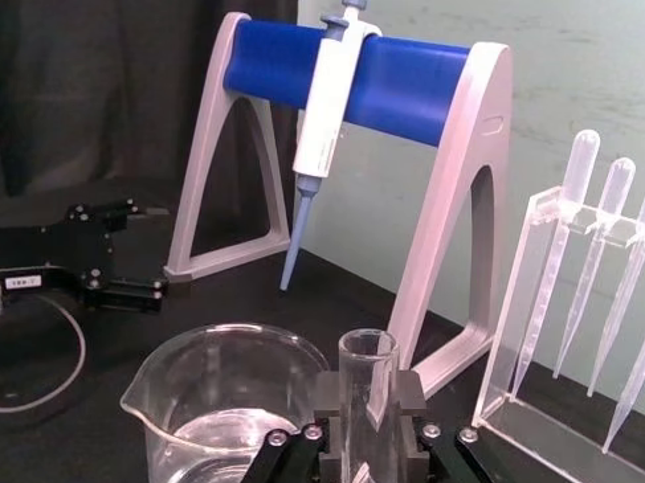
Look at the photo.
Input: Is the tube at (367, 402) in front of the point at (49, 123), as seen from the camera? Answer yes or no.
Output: yes
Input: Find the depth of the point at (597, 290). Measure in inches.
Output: Looks like 28 in.
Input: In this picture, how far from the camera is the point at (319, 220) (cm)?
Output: Roughly 105 cm from the viewpoint.
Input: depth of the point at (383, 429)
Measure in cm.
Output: 14 cm.
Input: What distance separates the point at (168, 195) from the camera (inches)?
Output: Close to 32 in.
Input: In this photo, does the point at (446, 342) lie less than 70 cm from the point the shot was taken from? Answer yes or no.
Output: yes
